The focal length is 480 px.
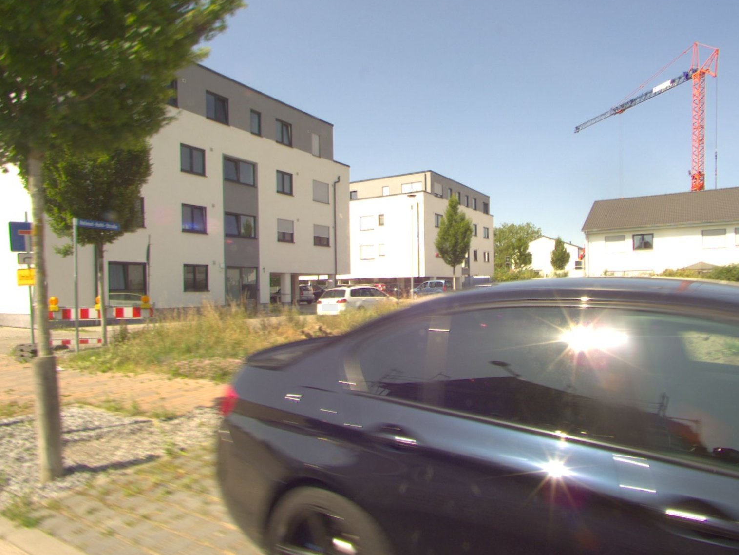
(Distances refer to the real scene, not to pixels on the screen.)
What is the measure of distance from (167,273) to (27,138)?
19.6 metres

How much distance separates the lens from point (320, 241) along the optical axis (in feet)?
107

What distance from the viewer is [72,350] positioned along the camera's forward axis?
38.4 feet

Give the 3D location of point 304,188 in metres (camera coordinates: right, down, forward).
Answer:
(-4.13, -5.54, 31.40)

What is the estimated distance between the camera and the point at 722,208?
119 feet

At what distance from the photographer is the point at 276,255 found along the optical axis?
1149 inches

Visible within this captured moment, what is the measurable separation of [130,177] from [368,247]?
36787mm

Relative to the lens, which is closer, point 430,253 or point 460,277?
point 430,253

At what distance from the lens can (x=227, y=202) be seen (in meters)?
26.4

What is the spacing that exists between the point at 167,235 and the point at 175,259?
1127 millimetres

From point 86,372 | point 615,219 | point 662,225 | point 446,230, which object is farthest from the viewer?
point 615,219

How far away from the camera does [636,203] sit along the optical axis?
139 ft

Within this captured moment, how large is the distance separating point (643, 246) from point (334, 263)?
82.8 feet

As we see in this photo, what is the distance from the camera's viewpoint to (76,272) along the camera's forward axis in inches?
794

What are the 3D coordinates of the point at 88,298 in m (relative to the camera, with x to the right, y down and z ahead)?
(-11.46, 0.85, 20.58)

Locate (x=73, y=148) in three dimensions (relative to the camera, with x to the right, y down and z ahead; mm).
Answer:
(-2967, -1243, 5089)

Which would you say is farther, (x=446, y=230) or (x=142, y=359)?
(x=446, y=230)

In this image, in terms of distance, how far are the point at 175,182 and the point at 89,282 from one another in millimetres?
6044

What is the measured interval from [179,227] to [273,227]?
20.4ft

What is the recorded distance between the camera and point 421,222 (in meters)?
45.2

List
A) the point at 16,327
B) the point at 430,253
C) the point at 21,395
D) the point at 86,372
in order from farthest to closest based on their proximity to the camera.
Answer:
the point at 430,253
the point at 16,327
the point at 86,372
the point at 21,395

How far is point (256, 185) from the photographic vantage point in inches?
1109

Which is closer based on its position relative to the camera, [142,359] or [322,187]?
[142,359]
